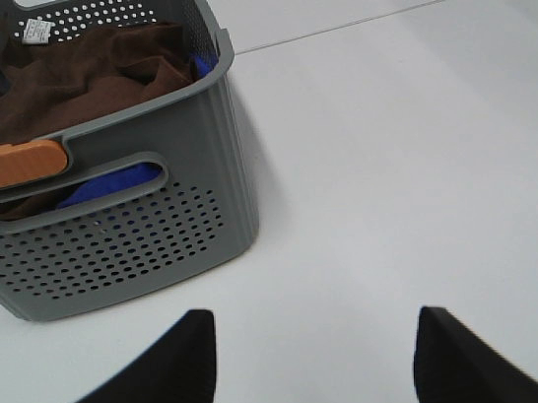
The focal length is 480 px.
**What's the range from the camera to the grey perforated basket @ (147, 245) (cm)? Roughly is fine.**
Approximately 39 cm.

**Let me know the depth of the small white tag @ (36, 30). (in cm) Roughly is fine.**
55 cm or so.

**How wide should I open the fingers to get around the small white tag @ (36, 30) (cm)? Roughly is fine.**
Looks like 3 cm.

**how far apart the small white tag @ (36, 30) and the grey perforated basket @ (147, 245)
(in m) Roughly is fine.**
My estimate is 0.34 m.

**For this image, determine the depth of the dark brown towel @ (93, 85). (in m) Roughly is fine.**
That's 0.49 m.

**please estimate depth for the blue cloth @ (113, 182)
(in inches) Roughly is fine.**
13 in, roughly.

